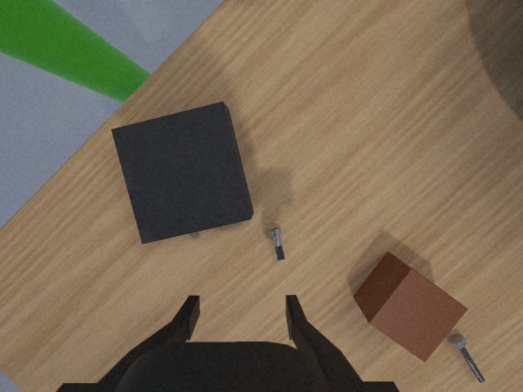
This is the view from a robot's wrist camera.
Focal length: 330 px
<question>Tell me which of the bolt at pixel <277, 242> and the cube at pixel <408, 306> is more distant from the lens.</question>
<answer>the bolt</answer>
<question>Distance of the box at pixel <183, 173> from the lens?</question>
<answer>7.4 inches</answer>
<question>I want to know how far the spot at pixel <29, 181> is from the camera.</question>
<answer>44.4 inches</answer>
<question>Let me know the depth of the spot at pixel <460, 125>.</question>
<answer>8.2 inches</answer>
